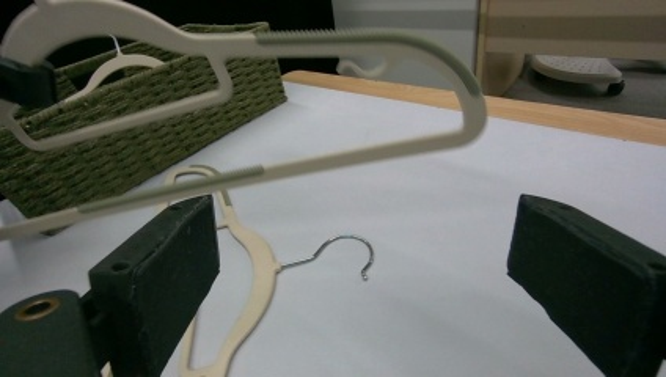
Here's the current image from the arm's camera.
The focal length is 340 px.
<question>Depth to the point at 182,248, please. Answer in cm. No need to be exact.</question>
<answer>Approximately 8 cm.</answer>
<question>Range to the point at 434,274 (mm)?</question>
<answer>Approximately 253 mm.</answer>
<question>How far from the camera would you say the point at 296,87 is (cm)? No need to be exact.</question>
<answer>Approximately 62 cm.</answer>
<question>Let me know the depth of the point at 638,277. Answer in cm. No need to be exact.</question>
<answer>Approximately 6 cm.</answer>
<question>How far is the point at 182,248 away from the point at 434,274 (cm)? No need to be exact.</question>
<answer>Approximately 21 cm.</answer>
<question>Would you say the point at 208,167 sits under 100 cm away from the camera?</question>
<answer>Yes.</answer>
